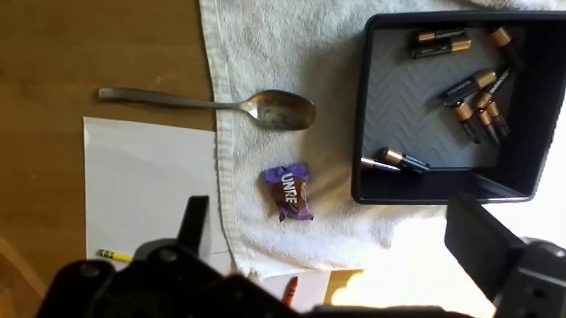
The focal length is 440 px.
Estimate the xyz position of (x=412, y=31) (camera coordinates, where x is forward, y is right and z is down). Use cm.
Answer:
(39.9, 11.4, -11.4)

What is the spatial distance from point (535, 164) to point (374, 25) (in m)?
0.19

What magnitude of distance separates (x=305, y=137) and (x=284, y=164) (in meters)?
0.04

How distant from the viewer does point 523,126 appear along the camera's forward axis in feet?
1.35

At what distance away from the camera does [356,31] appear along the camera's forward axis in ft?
1.31

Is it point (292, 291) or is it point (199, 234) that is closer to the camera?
point (199, 234)

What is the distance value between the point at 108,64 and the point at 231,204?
187 mm

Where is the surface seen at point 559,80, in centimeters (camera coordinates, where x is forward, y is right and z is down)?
(37.5, 22.3, -6.4)

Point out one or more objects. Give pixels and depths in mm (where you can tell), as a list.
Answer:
- packet (291, 191): 439 mm
- white towel (282, 26): 397 mm
- metal spoon (282, 111): 417 mm
- yellow crayon (114, 255)
- red crayon (291, 290): 518 mm
- dark tray (361, 111): 381 mm

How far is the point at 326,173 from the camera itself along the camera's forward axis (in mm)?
456

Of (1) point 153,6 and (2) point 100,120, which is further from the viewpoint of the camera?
(2) point 100,120

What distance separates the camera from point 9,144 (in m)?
0.43

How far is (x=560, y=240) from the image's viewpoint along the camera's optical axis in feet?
1.63

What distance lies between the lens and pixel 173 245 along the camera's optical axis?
0.12m

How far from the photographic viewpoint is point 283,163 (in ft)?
1.48

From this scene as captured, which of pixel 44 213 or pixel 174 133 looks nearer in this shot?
pixel 174 133

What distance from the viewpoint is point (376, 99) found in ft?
1.39
